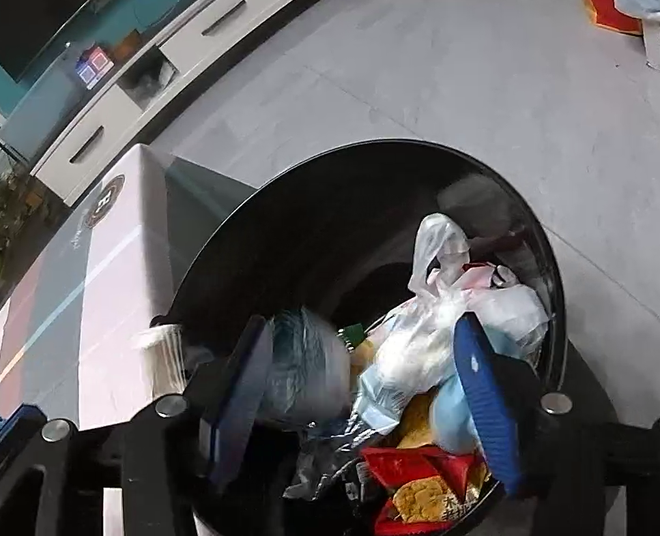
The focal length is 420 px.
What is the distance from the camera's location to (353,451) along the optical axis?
226 millimetres

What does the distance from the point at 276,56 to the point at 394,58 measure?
0.671 metres

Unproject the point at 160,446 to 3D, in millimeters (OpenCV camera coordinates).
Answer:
(-32, 34, 69)

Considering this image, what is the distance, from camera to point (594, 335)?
0.489m

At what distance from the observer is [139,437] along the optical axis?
0.232 ft

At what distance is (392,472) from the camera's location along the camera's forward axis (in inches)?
8.49

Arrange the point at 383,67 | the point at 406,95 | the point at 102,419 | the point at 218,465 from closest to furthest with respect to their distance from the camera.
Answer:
the point at 218,465, the point at 102,419, the point at 406,95, the point at 383,67

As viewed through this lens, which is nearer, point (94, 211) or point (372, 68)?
point (94, 211)

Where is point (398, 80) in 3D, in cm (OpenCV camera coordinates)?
(17.7, -49.4, 101.8)

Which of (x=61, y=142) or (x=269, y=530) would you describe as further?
(x=61, y=142)

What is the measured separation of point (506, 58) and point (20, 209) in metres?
2.238

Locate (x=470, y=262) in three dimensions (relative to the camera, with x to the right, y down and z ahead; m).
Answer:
(0.092, -0.002, 0.265)

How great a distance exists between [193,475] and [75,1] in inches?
85.52

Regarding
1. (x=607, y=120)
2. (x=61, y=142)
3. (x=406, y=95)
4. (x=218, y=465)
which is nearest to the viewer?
(x=218, y=465)

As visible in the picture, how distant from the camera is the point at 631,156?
56.1cm

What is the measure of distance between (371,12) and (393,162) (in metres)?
1.413

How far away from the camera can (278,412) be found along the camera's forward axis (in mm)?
216

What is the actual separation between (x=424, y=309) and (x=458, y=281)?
28 millimetres

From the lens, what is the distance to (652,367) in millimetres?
419

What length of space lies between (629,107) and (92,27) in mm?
2147

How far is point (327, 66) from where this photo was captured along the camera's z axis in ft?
4.164

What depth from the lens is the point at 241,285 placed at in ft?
0.913

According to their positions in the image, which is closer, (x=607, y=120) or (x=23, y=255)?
(x=607, y=120)
